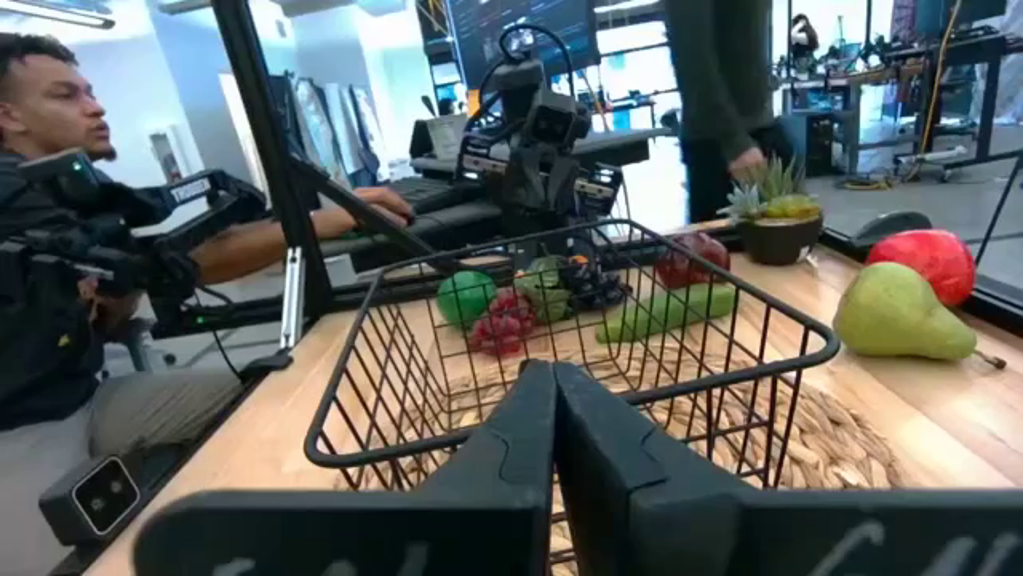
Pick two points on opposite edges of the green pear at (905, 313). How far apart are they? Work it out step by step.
Physical size: about 6.9 cm
Opposite edges: (903, 354), (908, 267)
Apparent size = sqrt((908 - 903)^2 + (354 - 267)^2) = 87 px
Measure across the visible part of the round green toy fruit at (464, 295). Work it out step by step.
Physical size: about 6.6 cm
Opposite edges: (444, 316), (485, 275)
Apparent size = sqrt((485 - 444)^2 + (316 - 275)^2) = 58 px
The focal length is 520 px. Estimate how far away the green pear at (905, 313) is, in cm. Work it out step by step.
Depth = focal length * physical size / apparent size = 520 * 6.9 / 87 = 41.2 cm
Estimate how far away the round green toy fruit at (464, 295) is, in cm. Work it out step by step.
Depth = focal length * physical size / apparent size = 520 * 6.6 / 58 = 59.2 cm
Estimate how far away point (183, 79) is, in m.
4.227
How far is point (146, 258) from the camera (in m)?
0.736
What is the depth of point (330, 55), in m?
4.632
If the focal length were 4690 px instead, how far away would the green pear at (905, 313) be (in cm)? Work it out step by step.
Depth = focal length * physical size / apparent size = 4690 * 6.9 / 87 = 372.0 cm
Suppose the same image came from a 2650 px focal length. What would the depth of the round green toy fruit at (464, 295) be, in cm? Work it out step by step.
Depth = focal length * physical size / apparent size = 2650 * 6.6 / 58 = 301.6 cm
